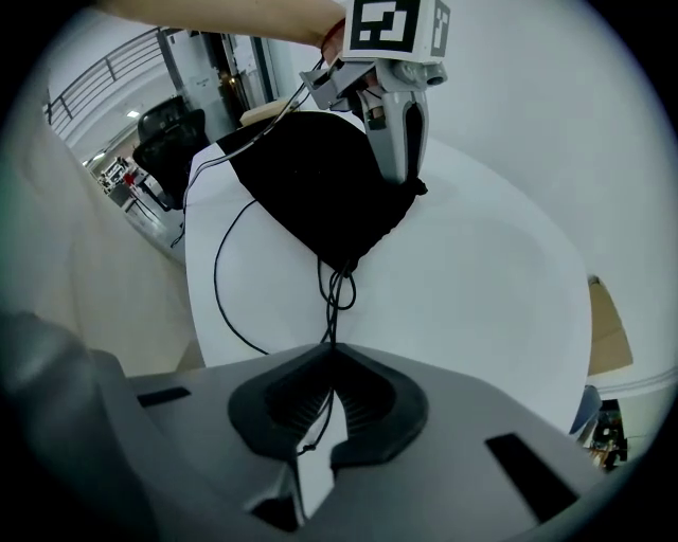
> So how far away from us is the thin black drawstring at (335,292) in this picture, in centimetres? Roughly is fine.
14 centimetres.
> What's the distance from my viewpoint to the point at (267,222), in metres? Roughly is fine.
0.19 metres.
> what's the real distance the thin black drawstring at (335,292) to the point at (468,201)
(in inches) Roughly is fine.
10 inches.
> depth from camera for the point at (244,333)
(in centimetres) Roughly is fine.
12 centimetres.
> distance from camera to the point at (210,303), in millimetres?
139 millimetres.
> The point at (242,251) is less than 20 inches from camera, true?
Yes.
